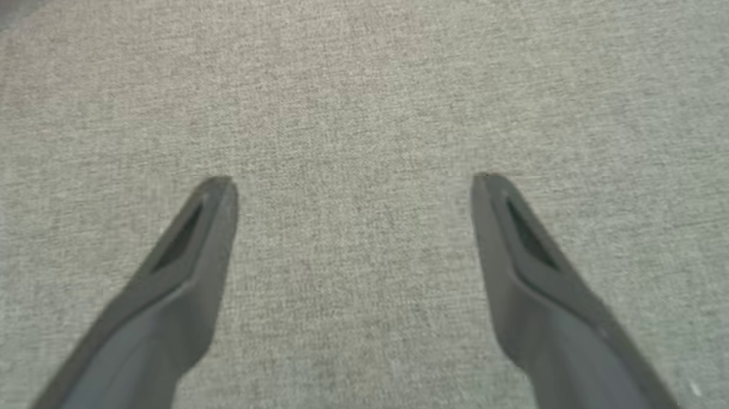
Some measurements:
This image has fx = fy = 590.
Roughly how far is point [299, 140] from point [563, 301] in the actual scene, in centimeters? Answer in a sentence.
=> It comes to 11 cm.
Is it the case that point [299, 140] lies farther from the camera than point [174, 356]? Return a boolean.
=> True
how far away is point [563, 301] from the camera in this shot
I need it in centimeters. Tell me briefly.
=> Depth: 8 cm.
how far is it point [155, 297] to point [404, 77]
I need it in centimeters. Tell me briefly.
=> About 13 cm apart.
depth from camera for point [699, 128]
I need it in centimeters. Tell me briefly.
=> Roughly 18 cm from the viewpoint.
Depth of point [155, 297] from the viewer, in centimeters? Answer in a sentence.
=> Its depth is about 8 cm.
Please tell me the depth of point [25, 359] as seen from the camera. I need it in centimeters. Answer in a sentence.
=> Point [25, 359] sits about 16 cm away.
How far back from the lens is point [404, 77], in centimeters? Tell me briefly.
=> Maybe 19 cm.
